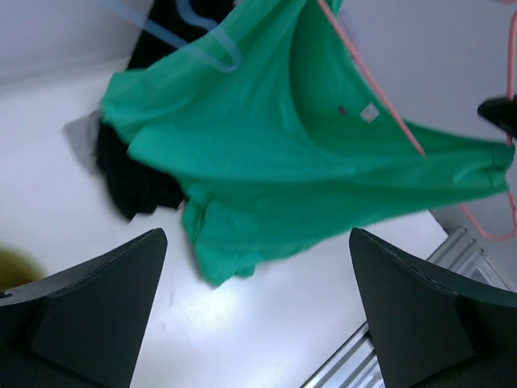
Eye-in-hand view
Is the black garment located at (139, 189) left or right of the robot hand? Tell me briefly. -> I'm going with left.
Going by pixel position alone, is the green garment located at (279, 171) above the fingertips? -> Yes.
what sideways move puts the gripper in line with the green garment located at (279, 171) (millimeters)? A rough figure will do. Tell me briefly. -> 27 mm right to line up with the green garment located at (279, 171).
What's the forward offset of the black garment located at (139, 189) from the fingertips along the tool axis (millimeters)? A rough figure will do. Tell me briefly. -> Around 251 mm forward.
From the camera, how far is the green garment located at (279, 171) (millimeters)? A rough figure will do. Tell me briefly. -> 433 mm from the camera.
